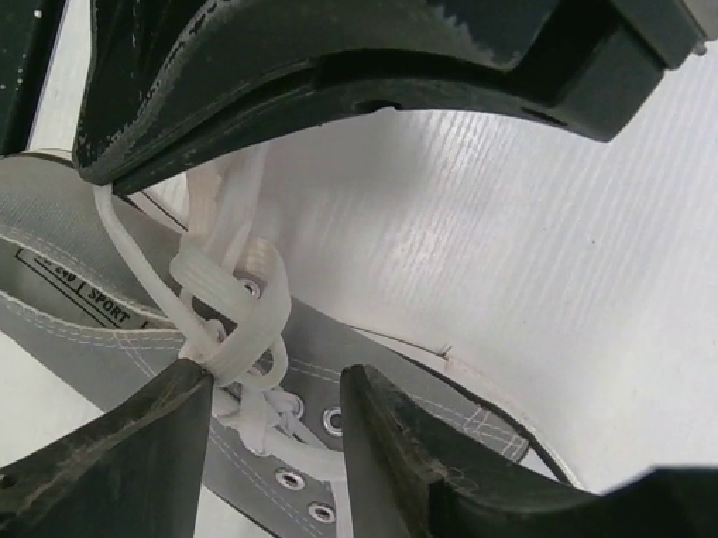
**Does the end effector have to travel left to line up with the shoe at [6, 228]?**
Yep

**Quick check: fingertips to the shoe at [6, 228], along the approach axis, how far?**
About 1.7 in

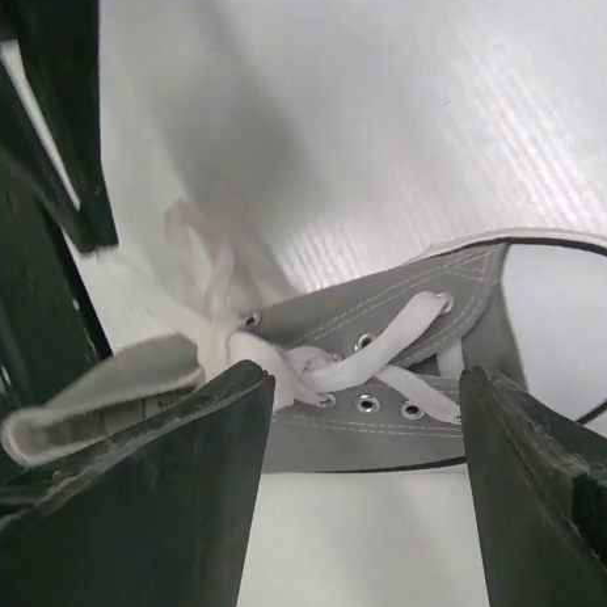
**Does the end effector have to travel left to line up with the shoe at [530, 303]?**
Nope

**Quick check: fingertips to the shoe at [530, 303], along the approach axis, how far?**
About 1.8 in

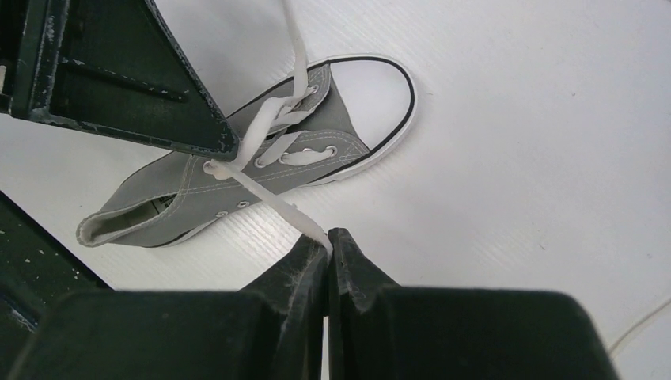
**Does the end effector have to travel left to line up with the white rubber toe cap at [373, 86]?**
Nope

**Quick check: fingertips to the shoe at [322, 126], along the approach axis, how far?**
About 4.1 in

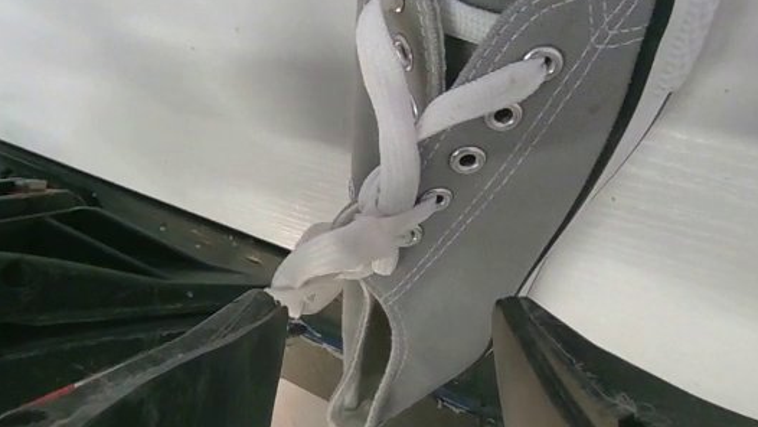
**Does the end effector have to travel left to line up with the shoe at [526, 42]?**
Nope

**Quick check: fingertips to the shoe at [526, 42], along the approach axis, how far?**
About 1.5 in

